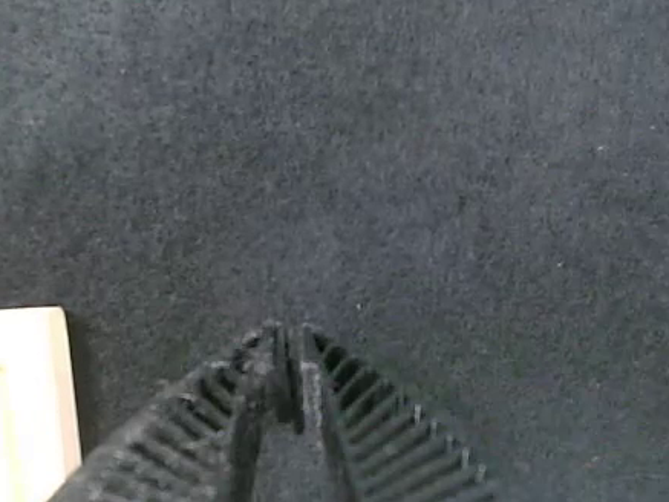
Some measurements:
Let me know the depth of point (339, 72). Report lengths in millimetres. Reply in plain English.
Point (339, 72) appears at a camera distance of 144mm.
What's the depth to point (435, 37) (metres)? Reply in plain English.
The depth of point (435, 37) is 0.143m.
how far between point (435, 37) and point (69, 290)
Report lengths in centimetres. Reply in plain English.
The segment joining point (435, 37) and point (69, 290) has a length of 9.3cm.
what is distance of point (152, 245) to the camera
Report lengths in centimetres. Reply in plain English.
Point (152, 245) has a depth from the camera of 14.6cm.
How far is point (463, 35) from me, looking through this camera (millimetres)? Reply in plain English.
The camera sees point (463, 35) at a depth of 143mm.
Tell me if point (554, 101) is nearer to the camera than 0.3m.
Yes
